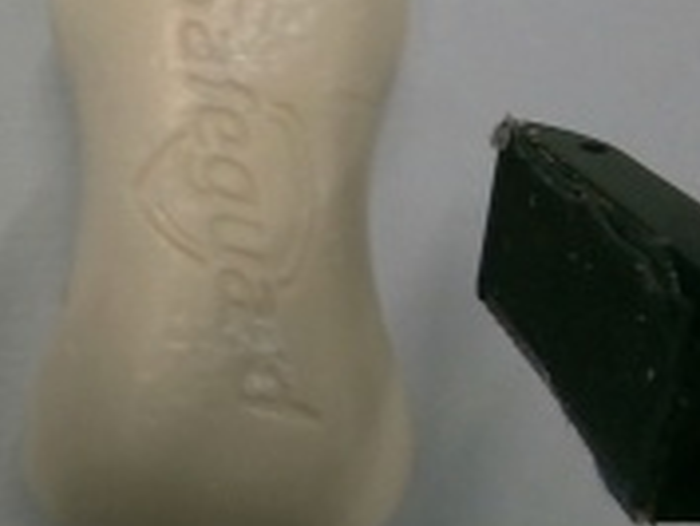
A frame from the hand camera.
Figure out whether the soap bar at pixel (227, 223) or pixel (429, 207) is nearer the camera.
a. the soap bar at pixel (227, 223)
b. pixel (429, 207)
a
Okay, pixel (247, 302) versus pixel (373, 203): which one's closer to the camera?
a. pixel (373, 203)
b. pixel (247, 302)
b
Estimate how far from the lens pixel (235, 239) is.
a. 3 in
b. 1 in
c. 4 in
d. 2 in
c
Tell me the distance between the camera and pixel (235, 57).
a. 2 in
b. 4 in
b
Give me the depth of pixel (37, 247).
a. 5 in
b. 10 in
c. 3 in
a
How far does pixel (247, 306) lie from the point of view of this shot?
a. 4 in
b. 1 in
c. 2 in
d. 8 in
a
